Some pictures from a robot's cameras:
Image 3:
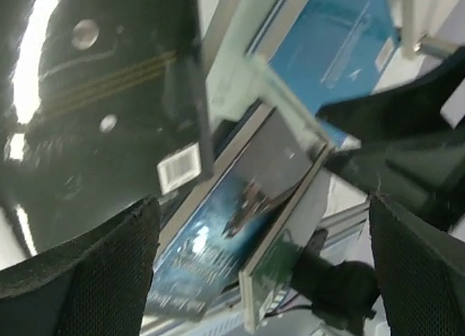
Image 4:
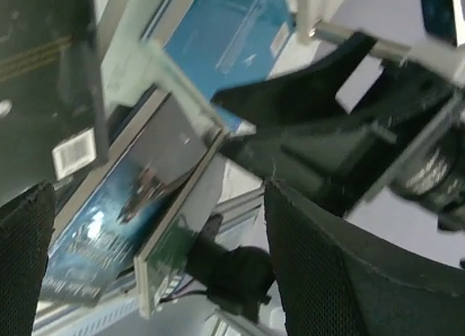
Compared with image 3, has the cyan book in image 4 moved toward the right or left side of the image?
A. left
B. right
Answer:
A.
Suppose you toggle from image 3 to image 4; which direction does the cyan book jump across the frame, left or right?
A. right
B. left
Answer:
B.
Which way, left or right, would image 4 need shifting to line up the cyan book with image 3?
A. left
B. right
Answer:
B.
